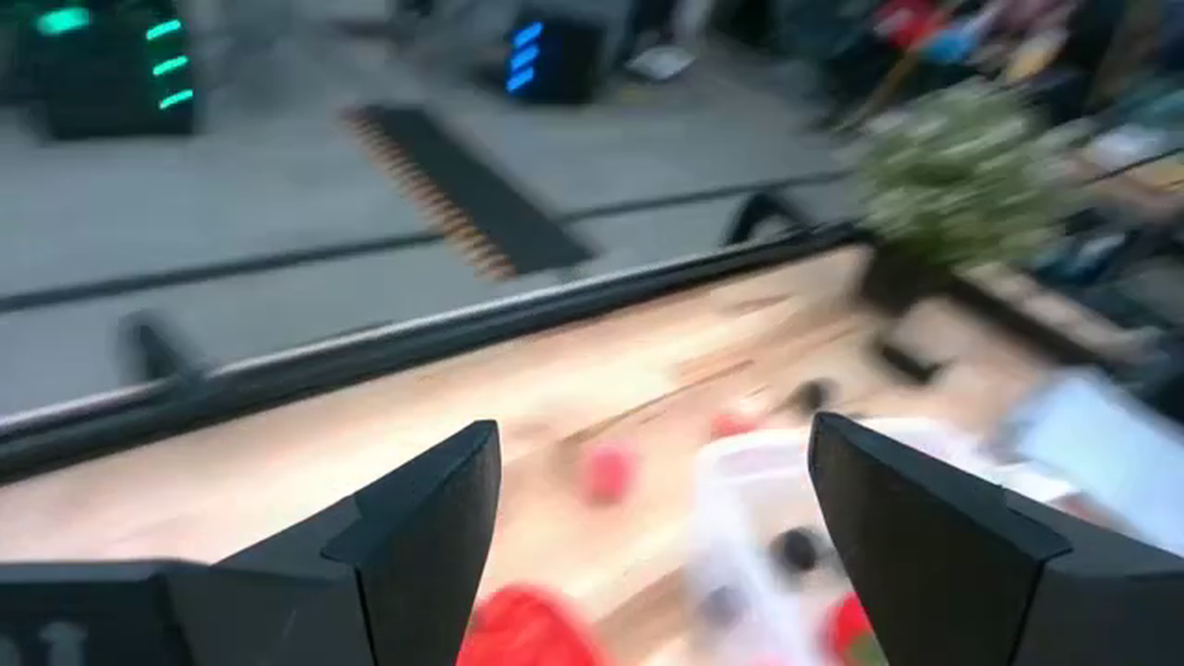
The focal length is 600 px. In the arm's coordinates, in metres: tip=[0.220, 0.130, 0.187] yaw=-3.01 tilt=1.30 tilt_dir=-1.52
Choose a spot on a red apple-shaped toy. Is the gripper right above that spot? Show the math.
Red apple-shaped toy: at (611, 461)
Going straight down, the gripper lands: below the picture
Error right in the picture ≈ 0.044 m
Error up in the picture ≈ 0.154 m
Picture right, in the arm's axes = (cos(yaw), sin(yaw)) = (cos(-3.01), sin(-3.01)) = (-0.991, -0.131)
Picture up, in the arm's axes = (-sin(yaw), cos(yaw)) = (0.131, -0.991)
Move = error right × picture right + error up × picture up = 0.044 × (-0.991, -0.131) + 0.154 × (0.131, -0.991) = (-0.023, -0.158) m
New position = tip + move = (0.220, 0.130) + (-0.023, -0.158) = (0.197, -0.028) m
Distance to move = √((-0.023)² + (-0.158)²) = 0.160 m
Lined up (within 0.02 m)? 0.160 ≥ 0.02, so no
